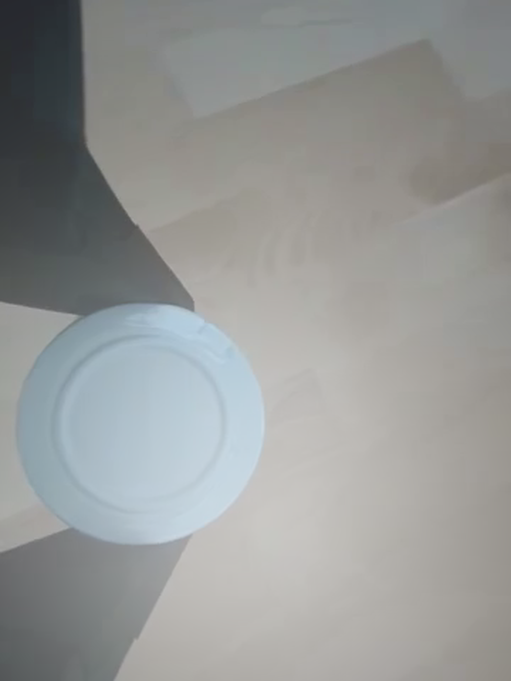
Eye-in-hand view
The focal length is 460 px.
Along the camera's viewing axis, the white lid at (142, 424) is 0.079m out.
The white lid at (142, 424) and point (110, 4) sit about 0.239m from each other.
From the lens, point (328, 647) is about 0.175m away.
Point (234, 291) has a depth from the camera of 0.205m.
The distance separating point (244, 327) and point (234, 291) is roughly 0.017m.
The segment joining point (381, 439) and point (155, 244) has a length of 0.130m.
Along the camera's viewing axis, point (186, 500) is 0.078m out.
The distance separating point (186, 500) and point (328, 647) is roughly 0.141m.
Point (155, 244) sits 0.205m from the camera.
